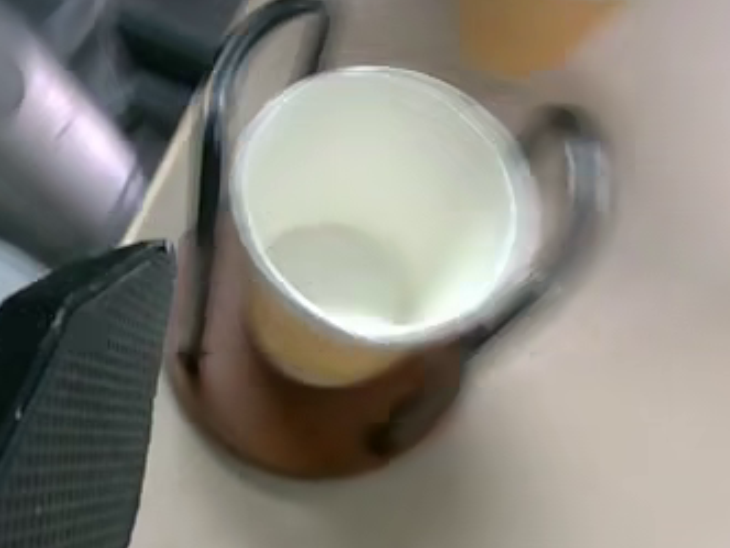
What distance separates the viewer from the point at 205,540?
264 mm

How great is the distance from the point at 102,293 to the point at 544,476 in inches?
9.17

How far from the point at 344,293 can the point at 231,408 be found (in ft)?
0.176

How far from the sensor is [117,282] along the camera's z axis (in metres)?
0.087

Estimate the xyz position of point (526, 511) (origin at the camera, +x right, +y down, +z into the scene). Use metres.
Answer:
(0.052, 0.075, 0.286)

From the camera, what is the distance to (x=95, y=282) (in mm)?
83

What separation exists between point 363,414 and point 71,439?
0.208m

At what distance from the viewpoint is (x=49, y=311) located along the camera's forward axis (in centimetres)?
7.6

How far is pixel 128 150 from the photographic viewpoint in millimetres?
504

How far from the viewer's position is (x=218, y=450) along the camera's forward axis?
272mm

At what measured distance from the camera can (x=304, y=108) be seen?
0.723ft

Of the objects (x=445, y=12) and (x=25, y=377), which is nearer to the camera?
(x=25, y=377)

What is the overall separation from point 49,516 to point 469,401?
0.233 meters

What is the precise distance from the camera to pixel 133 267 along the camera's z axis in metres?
0.092

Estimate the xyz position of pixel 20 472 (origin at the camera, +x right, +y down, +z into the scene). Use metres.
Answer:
(-0.025, 0.014, 0.066)

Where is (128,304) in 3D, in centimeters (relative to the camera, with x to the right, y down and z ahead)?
(-2.4, 0.3, 9.0)

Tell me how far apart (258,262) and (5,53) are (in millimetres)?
275

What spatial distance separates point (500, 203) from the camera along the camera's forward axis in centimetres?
21.9
